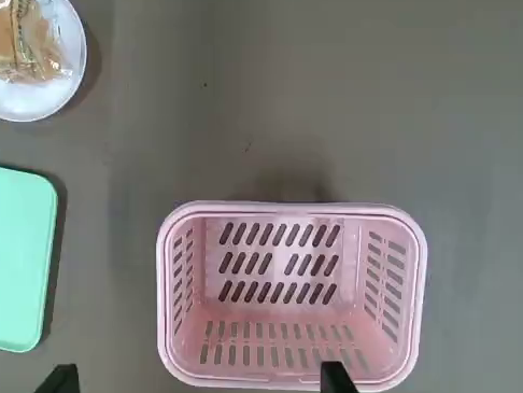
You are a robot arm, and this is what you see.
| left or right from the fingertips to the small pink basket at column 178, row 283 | left |
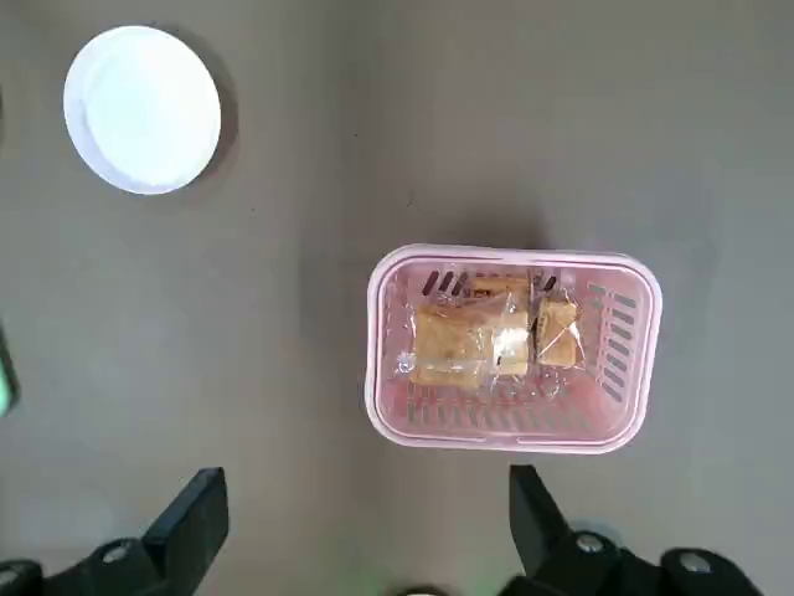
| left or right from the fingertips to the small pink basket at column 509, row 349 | right |
